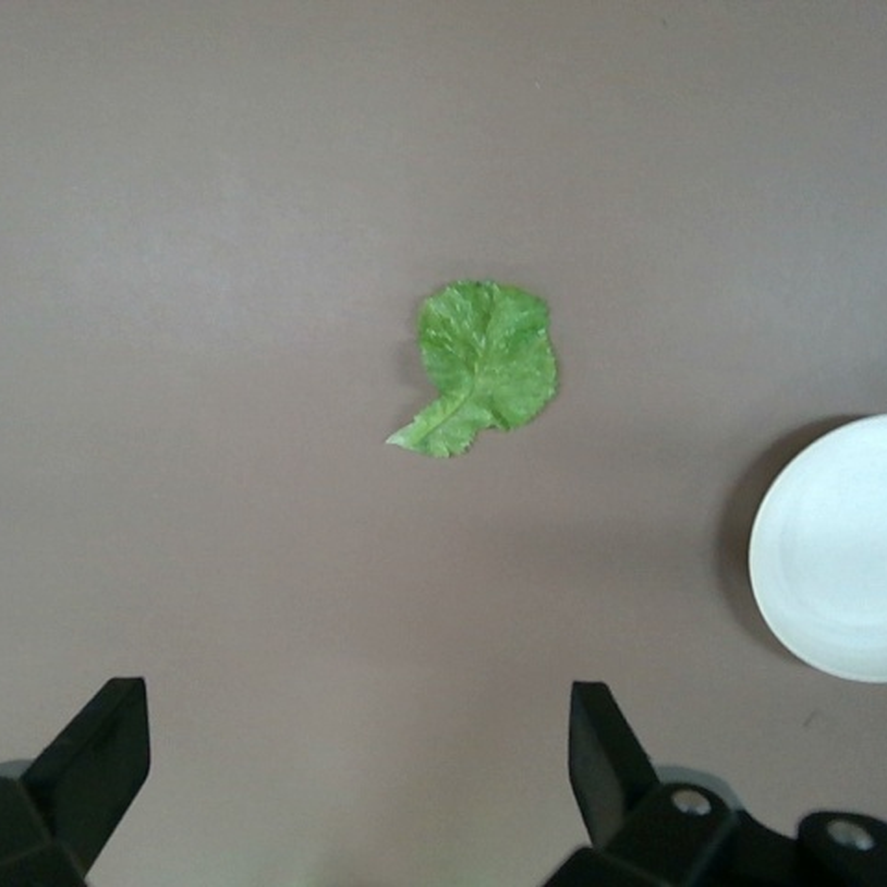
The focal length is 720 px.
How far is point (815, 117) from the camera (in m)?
0.56
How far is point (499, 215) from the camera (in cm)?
58.5
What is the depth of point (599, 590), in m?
0.63
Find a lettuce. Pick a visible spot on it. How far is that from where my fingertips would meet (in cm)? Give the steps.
Where the fingertips would meet: at (358, 722), depth ≈ 16.4 cm
Lettuce: at (490, 361), depth ≈ 59.6 cm
Ahead = object depth − fingertip depth = 59.6 − 16.4 = 43.2 cm
Right of the fingertips ≈ 8.3 cm
Down from the fingertips ≈ -13.7 cm
Distance = √(ahead² + right² + down²) = √(43.2² + 8.3² + (-13.7)²) = 46.1 cm
